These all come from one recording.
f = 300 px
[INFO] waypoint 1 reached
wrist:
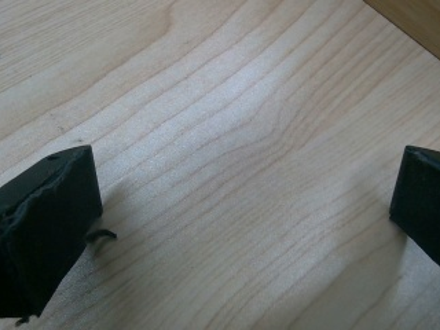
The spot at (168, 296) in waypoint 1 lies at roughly 85 millimetres from the camera.
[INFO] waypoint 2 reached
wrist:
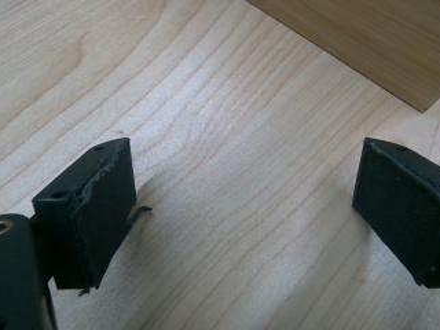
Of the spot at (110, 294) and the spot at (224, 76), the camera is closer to the spot at (110, 294).
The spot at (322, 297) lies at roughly 88 millimetres from the camera.
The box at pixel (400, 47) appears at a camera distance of 105 millimetres.
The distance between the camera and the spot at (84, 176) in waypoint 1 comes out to 79 millimetres.
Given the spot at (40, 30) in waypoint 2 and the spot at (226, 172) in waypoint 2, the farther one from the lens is the spot at (40, 30) in waypoint 2.
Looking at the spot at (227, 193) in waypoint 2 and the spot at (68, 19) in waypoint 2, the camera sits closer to the spot at (227, 193) in waypoint 2.
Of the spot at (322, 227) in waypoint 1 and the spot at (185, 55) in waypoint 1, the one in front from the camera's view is the spot at (322, 227) in waypoint 1.
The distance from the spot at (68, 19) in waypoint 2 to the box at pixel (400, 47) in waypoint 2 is 142 millimetres.
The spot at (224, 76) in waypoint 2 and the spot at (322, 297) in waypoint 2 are 89 millimetres apart.
